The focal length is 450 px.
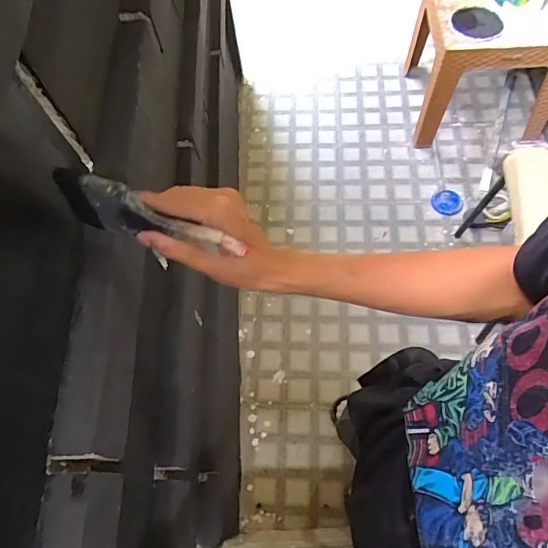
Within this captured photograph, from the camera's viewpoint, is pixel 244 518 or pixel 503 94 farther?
pixel 503 94

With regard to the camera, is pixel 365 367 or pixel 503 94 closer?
pixel 365 367

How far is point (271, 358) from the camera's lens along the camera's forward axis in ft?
5.026

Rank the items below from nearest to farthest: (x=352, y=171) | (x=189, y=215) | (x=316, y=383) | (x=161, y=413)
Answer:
(x=189, y=215) < (x=161, y=413) < (x=316, y=383) < (x=352, y=171)

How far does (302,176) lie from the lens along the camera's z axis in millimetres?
1892

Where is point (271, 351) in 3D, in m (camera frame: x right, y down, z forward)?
(-0.007, 0.261, 1.540)

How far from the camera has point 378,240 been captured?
5.728ft

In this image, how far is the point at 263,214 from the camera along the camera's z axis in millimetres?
1807

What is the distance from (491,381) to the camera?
0.307m

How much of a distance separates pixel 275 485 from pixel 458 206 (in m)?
1.243

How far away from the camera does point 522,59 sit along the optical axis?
163.4 centimetres

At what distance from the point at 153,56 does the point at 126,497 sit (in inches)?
25.90

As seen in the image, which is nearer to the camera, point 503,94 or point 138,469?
point 138,469

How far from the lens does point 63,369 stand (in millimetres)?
432

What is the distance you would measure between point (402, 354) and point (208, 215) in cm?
28.8

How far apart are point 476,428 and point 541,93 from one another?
191.5 cm

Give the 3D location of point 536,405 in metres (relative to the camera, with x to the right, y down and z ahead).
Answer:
(0.147, 0.074, 0.255)

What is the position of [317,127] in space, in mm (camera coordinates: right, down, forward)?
(185, -629, 1952)

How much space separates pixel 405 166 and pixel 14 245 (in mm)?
1724

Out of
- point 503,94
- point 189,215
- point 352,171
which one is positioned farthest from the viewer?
point 503,94

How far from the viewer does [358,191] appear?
1.829m

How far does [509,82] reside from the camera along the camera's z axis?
6.822 ft

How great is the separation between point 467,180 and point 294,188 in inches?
28.21
